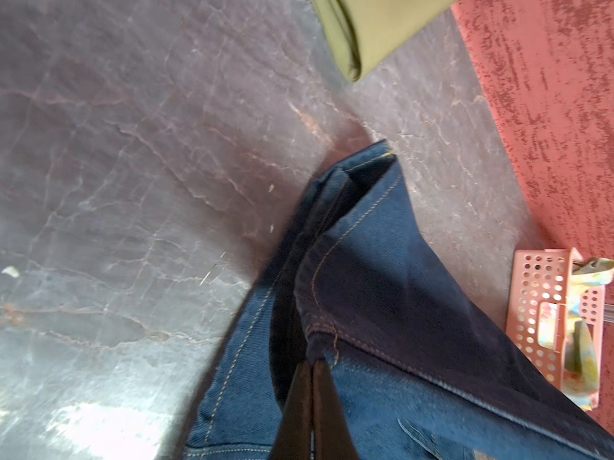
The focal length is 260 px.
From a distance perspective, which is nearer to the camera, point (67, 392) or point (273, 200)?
point (67, 392)

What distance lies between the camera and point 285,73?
20.5cm

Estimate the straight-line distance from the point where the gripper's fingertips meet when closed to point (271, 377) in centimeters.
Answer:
9.8

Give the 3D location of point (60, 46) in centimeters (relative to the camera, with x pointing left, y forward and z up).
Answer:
(12.5, 13.3, 8.8)

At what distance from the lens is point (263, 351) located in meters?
0.188

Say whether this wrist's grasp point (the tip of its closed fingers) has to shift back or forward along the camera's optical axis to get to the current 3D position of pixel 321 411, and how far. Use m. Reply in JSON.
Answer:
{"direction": "back", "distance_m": 0.025}

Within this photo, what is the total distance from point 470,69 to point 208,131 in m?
0.411

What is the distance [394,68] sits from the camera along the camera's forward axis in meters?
0.280

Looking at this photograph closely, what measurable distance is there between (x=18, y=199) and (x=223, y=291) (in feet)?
0.364

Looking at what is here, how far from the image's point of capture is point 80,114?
0.138 m

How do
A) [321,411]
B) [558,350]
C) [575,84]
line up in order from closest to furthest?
[321,411], [575,84], [558,350]

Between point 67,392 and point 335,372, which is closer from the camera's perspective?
point 335,372

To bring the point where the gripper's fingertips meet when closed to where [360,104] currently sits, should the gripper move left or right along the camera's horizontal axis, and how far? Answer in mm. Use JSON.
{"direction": "right", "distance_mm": 50}

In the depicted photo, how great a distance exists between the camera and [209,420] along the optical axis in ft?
0.566

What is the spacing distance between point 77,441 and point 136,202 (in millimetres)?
122

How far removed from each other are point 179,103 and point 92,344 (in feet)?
0.455

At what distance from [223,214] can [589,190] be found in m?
0.653

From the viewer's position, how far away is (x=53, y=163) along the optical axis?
13.2 cm

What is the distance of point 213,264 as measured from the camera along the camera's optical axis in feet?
0.580

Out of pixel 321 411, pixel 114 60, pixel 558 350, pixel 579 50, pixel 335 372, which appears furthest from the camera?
pixel 558 350

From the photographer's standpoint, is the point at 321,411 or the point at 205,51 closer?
the point at 321,411

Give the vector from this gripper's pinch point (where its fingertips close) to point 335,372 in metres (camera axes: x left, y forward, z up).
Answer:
(-0.009, 0.002, 0.000)

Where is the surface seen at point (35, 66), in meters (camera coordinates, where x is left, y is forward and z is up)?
(0.132, 0.128, 0.075)

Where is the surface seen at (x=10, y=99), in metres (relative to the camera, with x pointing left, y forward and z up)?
(0.139, 0.124, 0.057)

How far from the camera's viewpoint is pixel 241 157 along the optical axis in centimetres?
18.7

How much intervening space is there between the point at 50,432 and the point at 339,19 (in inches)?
12.45

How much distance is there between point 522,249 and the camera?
20.31 inches
